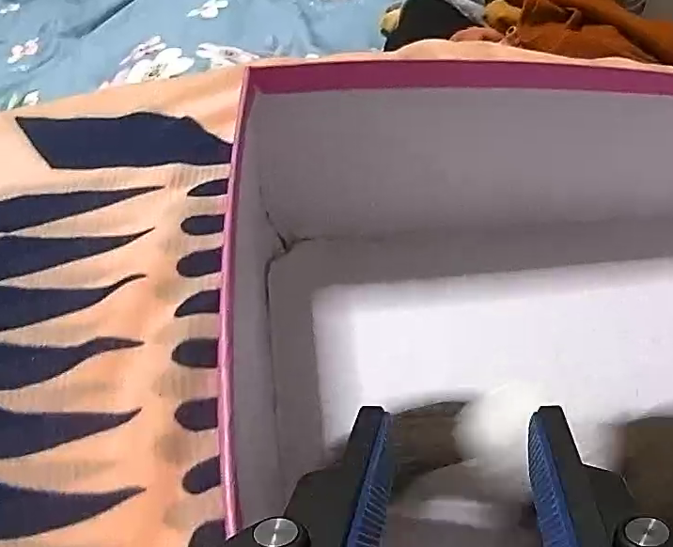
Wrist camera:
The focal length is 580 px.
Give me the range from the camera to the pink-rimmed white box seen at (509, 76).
The depth is 0.24 m.
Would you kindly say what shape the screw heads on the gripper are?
Round.
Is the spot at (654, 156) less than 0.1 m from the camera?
No
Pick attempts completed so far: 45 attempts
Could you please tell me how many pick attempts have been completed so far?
45 attempts.
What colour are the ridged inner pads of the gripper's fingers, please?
The ridged inner pads are blue.
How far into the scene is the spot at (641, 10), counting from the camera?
The depth is 2.09 m.
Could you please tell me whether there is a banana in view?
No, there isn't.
